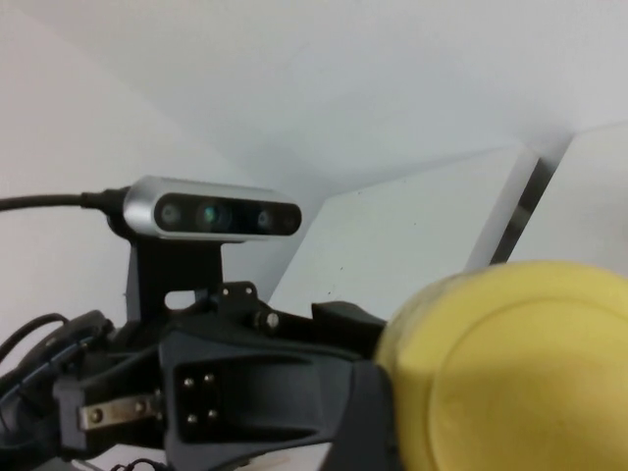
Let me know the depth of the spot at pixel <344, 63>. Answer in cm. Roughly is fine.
Roughly 86 cm.

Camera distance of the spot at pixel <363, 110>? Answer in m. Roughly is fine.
It's roughly 0.96 m from the lens.

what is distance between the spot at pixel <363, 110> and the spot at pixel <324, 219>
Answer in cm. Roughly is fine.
They're about 41 cm apart.

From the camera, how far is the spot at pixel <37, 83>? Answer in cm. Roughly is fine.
It's about 112 cm away.

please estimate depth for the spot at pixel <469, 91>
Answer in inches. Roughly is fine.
About 31 in.

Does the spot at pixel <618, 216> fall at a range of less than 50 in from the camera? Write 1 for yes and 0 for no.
1

